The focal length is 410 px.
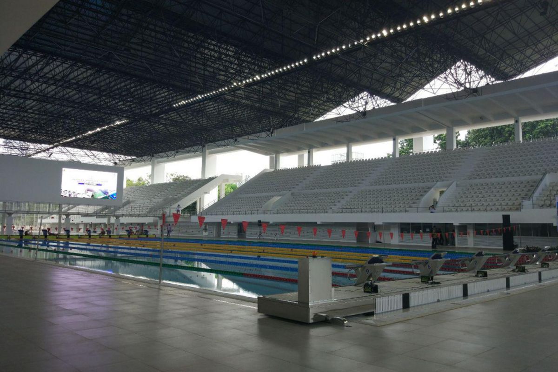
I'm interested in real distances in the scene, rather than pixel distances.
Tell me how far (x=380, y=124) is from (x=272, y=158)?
16.0m

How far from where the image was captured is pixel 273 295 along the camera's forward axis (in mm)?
6020

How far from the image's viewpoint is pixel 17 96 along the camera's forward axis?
27.7m

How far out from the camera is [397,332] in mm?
4781

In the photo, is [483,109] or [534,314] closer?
[534,314]

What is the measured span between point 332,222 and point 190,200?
21.4 meters

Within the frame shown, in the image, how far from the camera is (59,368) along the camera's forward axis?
350cm

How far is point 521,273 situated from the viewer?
364 inches

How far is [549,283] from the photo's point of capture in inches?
365

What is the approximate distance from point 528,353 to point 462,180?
24.0 metres

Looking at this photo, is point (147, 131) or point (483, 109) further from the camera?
point (147, 131)

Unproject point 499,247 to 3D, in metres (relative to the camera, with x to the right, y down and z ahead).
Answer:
(12.07, 3.37, 22.34)

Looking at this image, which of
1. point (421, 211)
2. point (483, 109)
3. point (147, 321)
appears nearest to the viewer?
point (147, 321)

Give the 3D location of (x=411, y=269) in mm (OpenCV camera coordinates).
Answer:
(4232, 2685, 13062)

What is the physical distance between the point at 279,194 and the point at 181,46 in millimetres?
18126

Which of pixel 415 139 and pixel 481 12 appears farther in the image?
pixel 415 139

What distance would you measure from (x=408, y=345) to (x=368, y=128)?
3190 cm

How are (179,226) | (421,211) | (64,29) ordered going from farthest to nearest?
1. (179,226)
2. (421,211)
3. (64,29)

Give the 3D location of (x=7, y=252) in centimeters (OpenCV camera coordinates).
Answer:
(-1265, 309, 1903)

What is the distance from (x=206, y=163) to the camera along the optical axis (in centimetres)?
5041

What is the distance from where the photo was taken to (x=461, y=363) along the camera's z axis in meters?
3.63

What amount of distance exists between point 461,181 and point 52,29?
24.5 m

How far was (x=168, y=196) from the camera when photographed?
49.6 m
